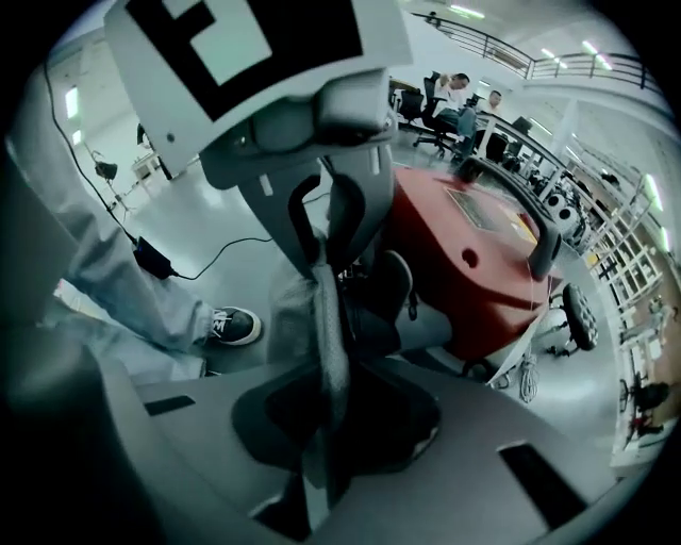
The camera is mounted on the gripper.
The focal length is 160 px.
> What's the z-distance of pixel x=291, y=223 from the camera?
Roughly 9.8cm.
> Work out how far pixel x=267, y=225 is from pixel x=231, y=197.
Roughly 101.8cm.
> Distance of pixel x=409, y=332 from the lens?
Roughly 10.4cm.
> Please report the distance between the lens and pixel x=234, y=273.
Roughly 51.7cm.
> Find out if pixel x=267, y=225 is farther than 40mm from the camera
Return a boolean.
True
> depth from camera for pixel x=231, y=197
Roughly 79.6cm.
